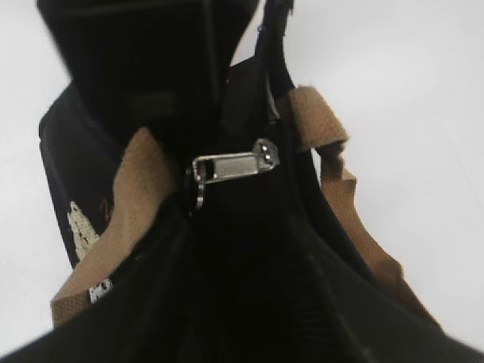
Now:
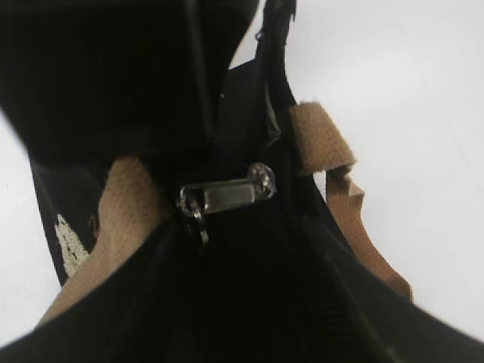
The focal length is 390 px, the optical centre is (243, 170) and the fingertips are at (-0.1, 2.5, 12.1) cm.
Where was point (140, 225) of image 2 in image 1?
[153, 195]
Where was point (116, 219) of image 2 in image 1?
[130, 193]
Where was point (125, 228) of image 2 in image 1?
[138, 201]
